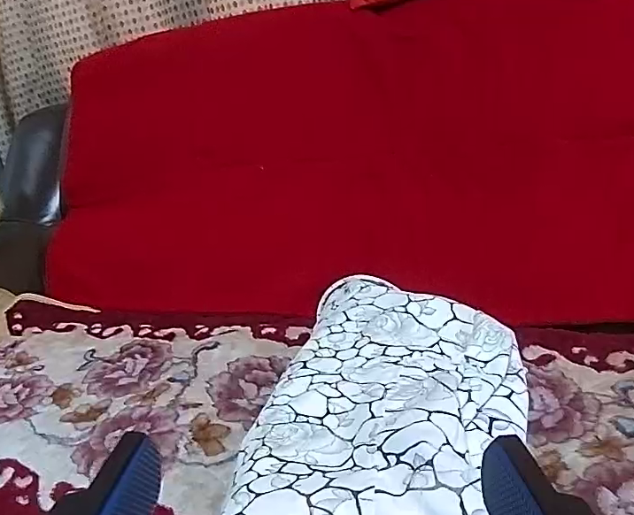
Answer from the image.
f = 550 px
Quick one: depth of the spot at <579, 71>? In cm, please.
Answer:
about 72.0cm
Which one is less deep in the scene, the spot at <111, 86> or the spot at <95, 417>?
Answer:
the spot at <95, 417>
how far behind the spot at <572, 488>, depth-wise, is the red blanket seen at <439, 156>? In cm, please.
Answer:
about 37.6cm
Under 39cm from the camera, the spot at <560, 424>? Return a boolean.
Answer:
false
